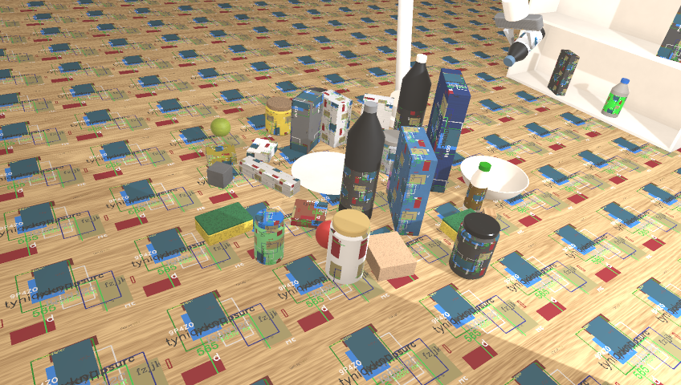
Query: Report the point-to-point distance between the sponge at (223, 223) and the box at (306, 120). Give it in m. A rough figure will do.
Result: The distance from the sponge at (223, 223) to the box at (306, 120) is 0.4 m.
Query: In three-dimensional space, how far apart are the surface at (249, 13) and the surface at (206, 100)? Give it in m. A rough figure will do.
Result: Going straight from the surface at (249, 13) to the surface at (206, 100) covers 1.2 m.
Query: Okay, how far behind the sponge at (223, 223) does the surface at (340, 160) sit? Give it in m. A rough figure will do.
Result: From the camera, the surface at (340, 160) is more distant than the sponge at (223, 223) by 0.3 m.
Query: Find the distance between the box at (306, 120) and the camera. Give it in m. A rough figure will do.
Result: The box at (306, 120) sits 1.4 m from the camera.
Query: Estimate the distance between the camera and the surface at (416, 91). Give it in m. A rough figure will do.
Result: The camera is separated from the surface at (416, 91) by 1.4 m.
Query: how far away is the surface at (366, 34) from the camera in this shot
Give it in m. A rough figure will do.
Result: Seen from the camera, the surface at (366, 34) lies at a depth of 2.5 m.
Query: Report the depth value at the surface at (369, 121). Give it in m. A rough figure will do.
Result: In this image, the depth of the surface at (369, 121) is roughly 1.1 m.
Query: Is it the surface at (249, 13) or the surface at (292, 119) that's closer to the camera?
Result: From the camera's viewpoint, the closer of the surface at (249, 13) and the surface at (292, 119) is the surface at (292, 119).
